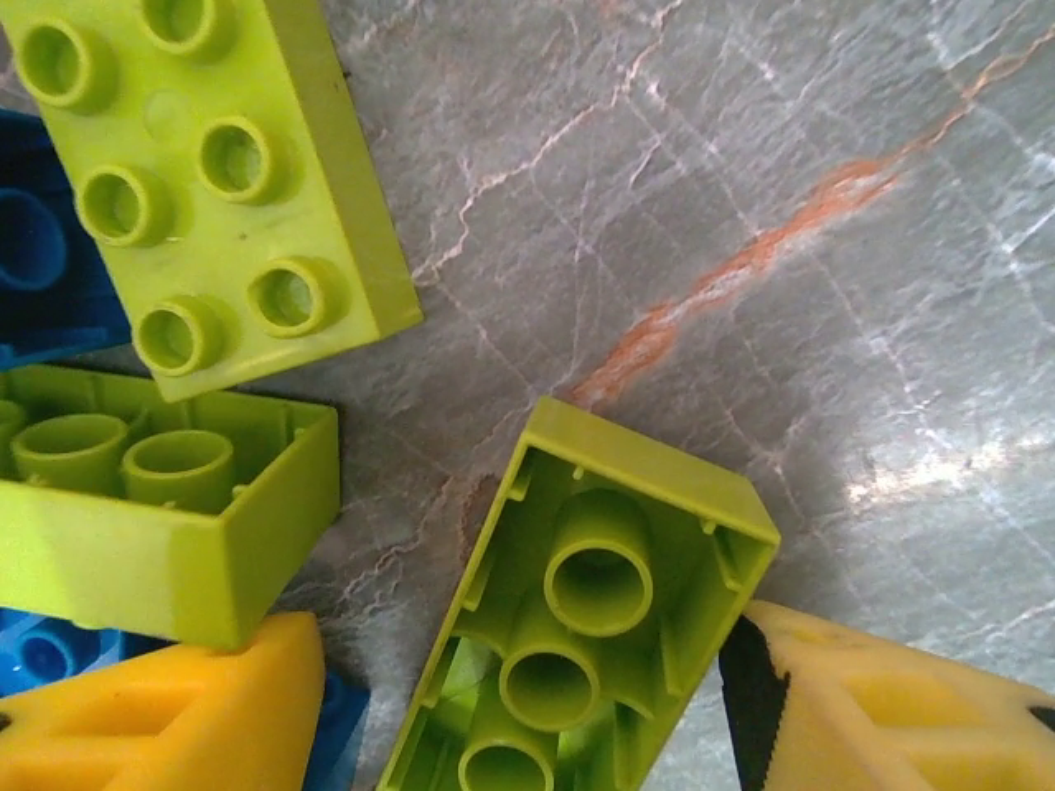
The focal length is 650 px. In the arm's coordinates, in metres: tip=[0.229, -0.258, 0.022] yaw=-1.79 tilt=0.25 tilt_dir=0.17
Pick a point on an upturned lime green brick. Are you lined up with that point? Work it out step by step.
Upturned lime green brick: at (594, 610)
Going straight down, the gripper lands at: (527, 637)
Error right in the image ≈ 0.010 m
Error up in the image ≈ 0.009 m
Image right, in the arm's axes = (cos(yaw), sin(yaw)) = (cos(-1.79), sin(-1.79)) = (-0.217, -0.976)
Image up, in the arm's axes = (-sin(yaw), cos(yaw)) = (0.976, -0.217)
Move = error right * image right + error up * image up = 0.010 * (-0.217, -0.976) + 0.009 * (0.976, -0.217) = (0.007, -0.012) m
New position = tip + move = (0.229, -0.258) + (0.007, -0.012) = (0.236, -0.270) m
Length of the move = sqrt(0.007^2 + (-0.012)^2) = 0.014 m
Lined up (within 0.02 m)? 0.014 < 0.02, so yes
